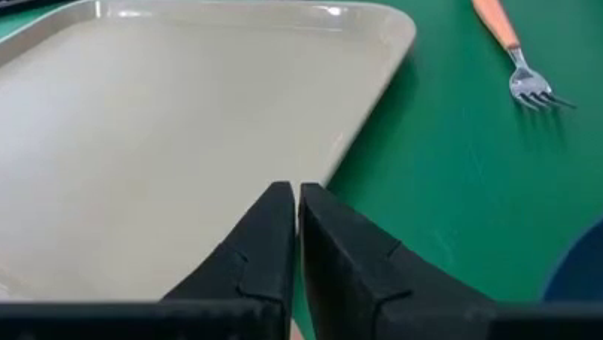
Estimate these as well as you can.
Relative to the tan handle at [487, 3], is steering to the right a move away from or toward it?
toward

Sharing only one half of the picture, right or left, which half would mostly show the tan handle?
right

